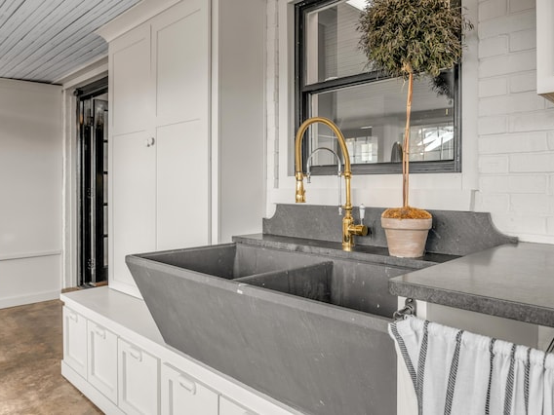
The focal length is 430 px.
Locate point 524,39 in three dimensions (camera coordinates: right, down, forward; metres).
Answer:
(0.89, -0.60, 1.57)

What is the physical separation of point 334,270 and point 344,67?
1.10 metres

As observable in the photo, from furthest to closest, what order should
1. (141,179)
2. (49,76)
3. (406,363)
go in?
1. (49,76)
2. (141,179)
3. (406,363)

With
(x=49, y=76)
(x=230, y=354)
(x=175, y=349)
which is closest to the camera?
(x=230, y=354)

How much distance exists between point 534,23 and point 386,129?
2.39ft

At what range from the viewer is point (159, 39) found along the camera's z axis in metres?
2.63

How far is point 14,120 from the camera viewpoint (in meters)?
4.61

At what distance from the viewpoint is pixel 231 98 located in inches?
91.6

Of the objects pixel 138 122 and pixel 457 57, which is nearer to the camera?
pixel 457 57

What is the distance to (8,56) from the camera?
3737 millimetres

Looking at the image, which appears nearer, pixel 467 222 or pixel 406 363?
pixel 406 363

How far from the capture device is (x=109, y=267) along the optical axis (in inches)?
125

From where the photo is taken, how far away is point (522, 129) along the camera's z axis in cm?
157

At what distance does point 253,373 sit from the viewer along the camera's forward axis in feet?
4.72

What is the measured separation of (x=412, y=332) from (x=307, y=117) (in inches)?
67.9

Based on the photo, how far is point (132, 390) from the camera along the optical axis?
213 centimetres

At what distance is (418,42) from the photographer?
1.54 metres

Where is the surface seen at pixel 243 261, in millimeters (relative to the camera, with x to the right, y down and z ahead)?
(-175, 281, 2250)

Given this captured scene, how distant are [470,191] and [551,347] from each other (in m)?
0.63

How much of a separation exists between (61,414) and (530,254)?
249 centimetres

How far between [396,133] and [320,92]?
0.54 meters

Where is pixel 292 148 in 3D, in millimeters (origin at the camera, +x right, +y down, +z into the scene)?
(85, -333, 2452)

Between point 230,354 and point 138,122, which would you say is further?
point 138,122
